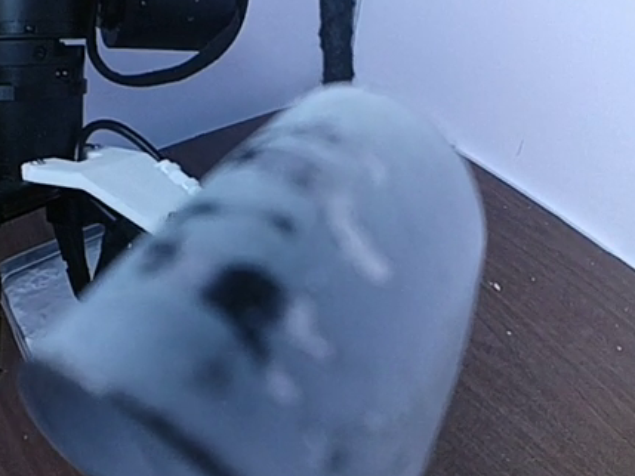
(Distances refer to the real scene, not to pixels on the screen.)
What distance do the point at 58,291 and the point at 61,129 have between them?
0.227m

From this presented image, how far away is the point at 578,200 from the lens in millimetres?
559

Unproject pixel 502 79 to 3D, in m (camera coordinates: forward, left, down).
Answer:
(0.574, -0.231, -0.195)

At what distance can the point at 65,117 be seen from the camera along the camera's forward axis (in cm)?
18.8

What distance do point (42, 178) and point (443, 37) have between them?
0.566 meters

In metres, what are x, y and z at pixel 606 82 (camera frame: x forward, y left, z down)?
(0.478, -0.323, -0.171)

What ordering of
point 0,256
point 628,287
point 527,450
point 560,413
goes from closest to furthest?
point 527,450 → point 560,413 → point 0,256 → point 628,287

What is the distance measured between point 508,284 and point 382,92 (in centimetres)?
38.1

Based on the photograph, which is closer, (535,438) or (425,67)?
(535,438)

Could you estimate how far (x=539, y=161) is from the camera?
58.0 centimetres

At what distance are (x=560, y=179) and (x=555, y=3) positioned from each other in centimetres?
21.0

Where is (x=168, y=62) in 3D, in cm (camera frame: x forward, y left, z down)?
(54.0, 17.1, -20.4)

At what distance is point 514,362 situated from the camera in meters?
0.385

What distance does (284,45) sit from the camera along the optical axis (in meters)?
0.662

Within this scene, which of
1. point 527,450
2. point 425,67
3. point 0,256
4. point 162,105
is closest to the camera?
point 527,450

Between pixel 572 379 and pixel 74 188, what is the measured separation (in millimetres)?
395

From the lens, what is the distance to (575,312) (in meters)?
0.440

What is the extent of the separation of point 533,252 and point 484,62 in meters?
0.247

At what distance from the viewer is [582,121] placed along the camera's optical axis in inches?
20.37

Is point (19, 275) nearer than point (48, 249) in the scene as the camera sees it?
Yes

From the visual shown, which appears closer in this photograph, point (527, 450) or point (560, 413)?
point (527, 450)

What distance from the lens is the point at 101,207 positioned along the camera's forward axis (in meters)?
0.190

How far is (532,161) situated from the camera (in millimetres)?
587
